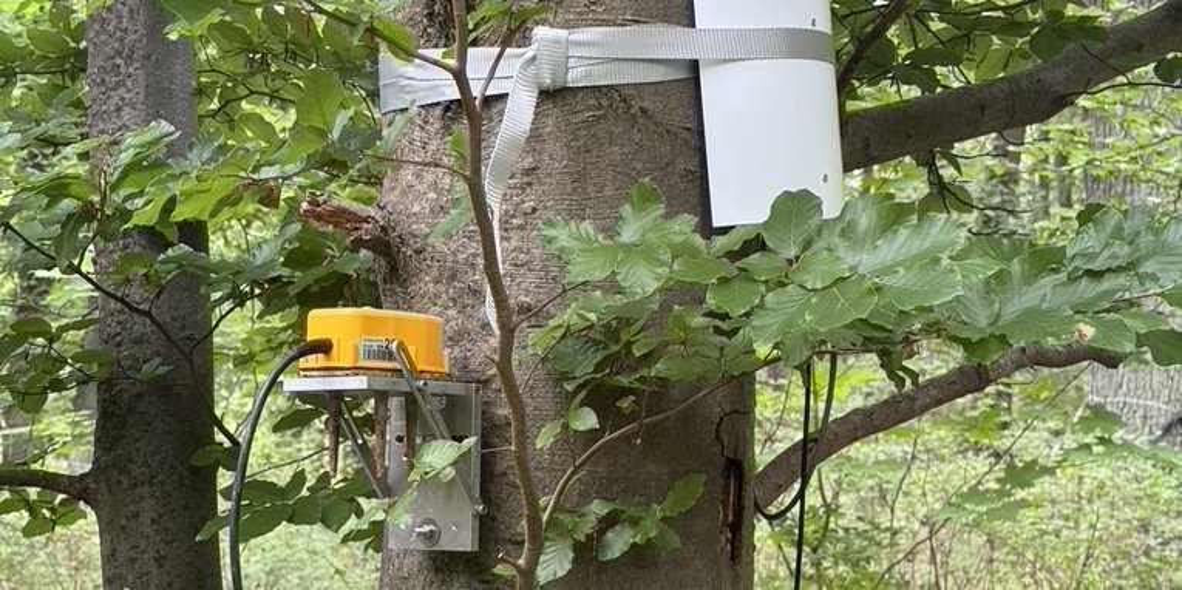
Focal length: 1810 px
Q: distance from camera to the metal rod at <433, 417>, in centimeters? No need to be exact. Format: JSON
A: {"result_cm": 161}
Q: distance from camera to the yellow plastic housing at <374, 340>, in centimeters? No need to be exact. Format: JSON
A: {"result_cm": 158}
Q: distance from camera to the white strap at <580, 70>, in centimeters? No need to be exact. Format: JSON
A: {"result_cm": 167}
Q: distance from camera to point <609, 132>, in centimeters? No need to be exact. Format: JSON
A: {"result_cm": 169}
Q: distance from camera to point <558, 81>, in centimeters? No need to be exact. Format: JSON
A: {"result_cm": 167}
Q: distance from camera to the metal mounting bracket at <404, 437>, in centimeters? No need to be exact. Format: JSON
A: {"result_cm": 164}
